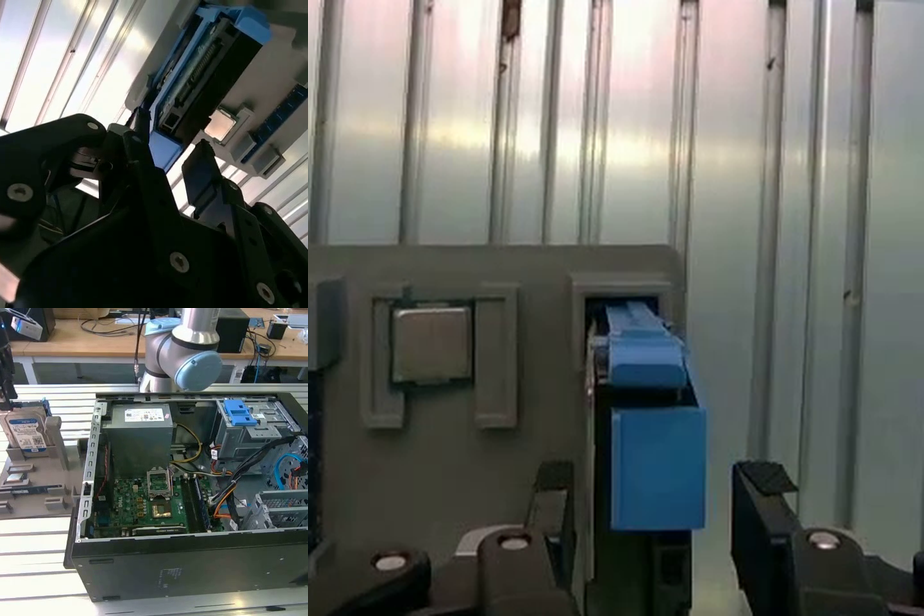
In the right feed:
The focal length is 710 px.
The square chip at (429, 345) has a width of 0.032 m.
From the lens, the square chip at (429, 345) is about 0.294 m away.
